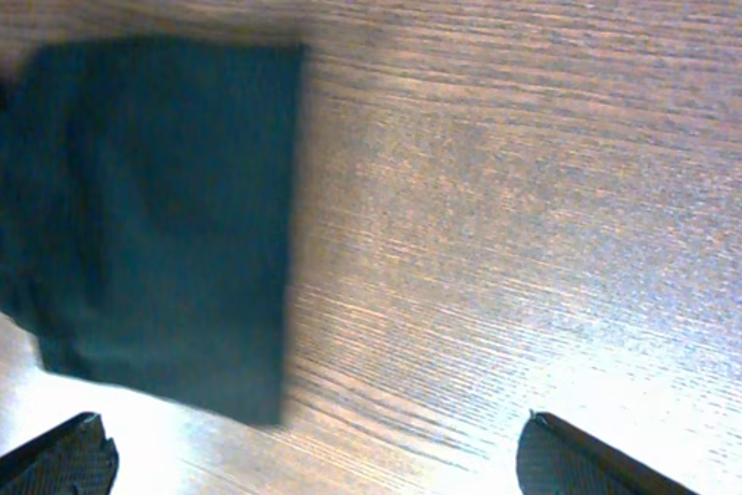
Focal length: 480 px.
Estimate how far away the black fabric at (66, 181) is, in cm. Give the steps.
Physical size: about 22.0 cm
Endpoints: (47, 367), (81, 43)
Size in pixels = sqrt((81 - 47)^2 + (367 - 43)^2) = 326 px
Distance = focal length * physical size / size in pixels = 480 * 22.0 / 326 = 32.4 cm
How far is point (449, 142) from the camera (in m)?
0.216
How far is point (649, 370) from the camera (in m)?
0.205
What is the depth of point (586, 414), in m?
0.218
